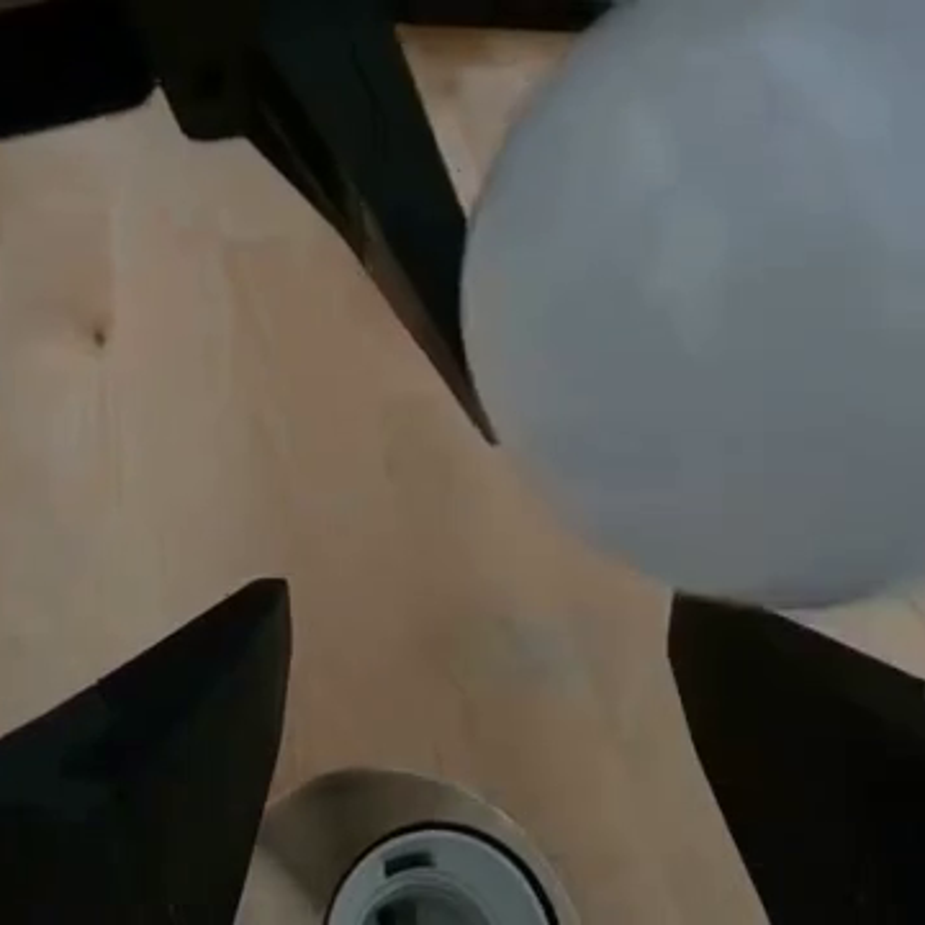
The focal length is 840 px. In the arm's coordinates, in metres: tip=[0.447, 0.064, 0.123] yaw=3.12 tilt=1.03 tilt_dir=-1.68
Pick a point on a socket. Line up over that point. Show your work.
Socket: pixel (407, 877)
Where the gripper would land: (369, 854)
Offset right in the image ~ -0.001 m
Offset up in the image ~ -0.021 m
Image right, in the arm's axes = (cos(yaw), sin(yaw)) = (cos(3.12), sin(3.12)) = (-1.000, 0.022)
Image up, in the arm's axes = (-sin(yaw), cos(yaw)) = (-0.022, -1.000)
Move = offset right * image right + offset up * image up = -0.001 * (-1.000, 0.022) + (-0.021) * (-0.022, -1.000) = (0.001, 0.021) m
New position = tip + move = (0.447, 0.064) + (0.001, 0.021) = (0.448, 0.085) m
Length of the move = sqrt(0.001**2 + 0.021**2) = 0.021 m
Lined up before the move (within 0.02 m)? 0.021 >= 0.02, so no
